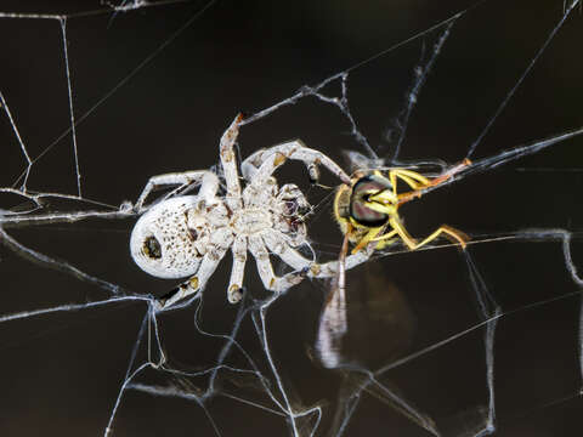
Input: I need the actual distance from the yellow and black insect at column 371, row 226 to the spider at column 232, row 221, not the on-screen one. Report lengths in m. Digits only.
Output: 0.012
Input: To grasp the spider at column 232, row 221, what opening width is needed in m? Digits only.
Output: 0.013
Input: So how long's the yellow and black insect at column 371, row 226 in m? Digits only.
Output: 0.014
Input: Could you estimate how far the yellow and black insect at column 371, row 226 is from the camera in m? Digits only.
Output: 0.057
